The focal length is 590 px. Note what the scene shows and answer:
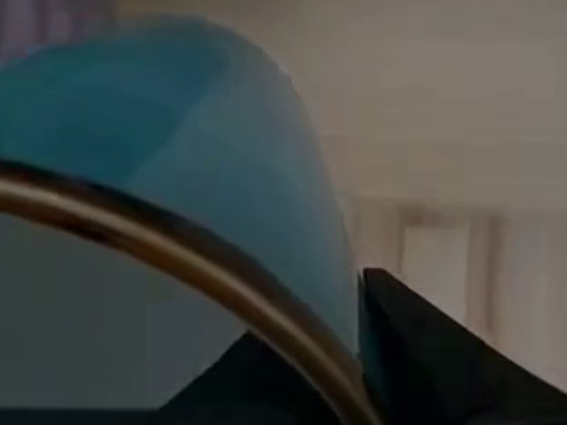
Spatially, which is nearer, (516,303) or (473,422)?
(473,422)

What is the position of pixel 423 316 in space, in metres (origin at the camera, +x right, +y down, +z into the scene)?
(0.020, 0.015, 0.084)

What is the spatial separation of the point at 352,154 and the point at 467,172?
0.047 m

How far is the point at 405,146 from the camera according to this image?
0.242 m

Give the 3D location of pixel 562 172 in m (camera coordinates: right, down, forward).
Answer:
(0.111, -0.016, 0.232)

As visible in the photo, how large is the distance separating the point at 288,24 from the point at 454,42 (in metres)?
0.069

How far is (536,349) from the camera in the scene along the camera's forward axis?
9.52 inches

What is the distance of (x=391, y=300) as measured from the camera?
90 mm

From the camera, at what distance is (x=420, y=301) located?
0.297ft

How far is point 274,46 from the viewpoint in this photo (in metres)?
0.249

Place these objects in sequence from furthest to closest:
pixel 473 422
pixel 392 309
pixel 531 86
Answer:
pixel 531 86 → pixel 392 309 → pixel 473 422

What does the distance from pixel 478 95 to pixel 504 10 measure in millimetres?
35

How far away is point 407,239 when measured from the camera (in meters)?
0.249

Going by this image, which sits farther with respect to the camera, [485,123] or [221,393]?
[485,123]

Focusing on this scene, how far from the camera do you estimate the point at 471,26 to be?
0.769 feet

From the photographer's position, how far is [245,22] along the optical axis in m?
0.250

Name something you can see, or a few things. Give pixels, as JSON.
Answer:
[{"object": "teal mug", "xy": [73, 230]}]

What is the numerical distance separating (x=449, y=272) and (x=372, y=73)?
89 millimetres
